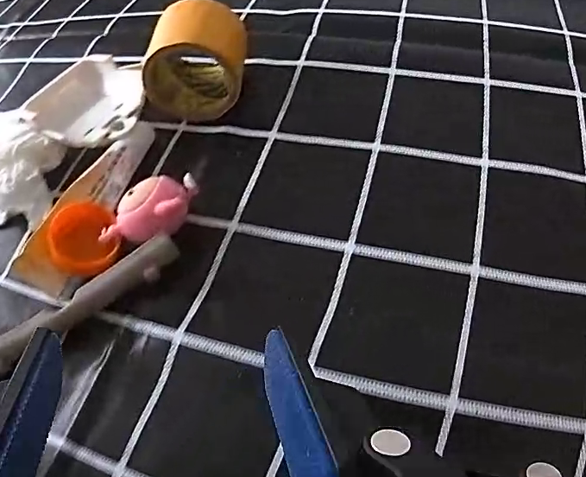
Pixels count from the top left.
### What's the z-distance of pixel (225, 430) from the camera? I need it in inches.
6.5 in

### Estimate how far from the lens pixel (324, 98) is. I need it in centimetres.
25.1 cm

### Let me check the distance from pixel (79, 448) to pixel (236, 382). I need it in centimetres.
6.0 cm

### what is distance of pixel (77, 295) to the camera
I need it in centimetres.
18.9 cm

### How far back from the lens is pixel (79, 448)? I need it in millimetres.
165 mm

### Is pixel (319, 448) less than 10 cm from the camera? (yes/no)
yes

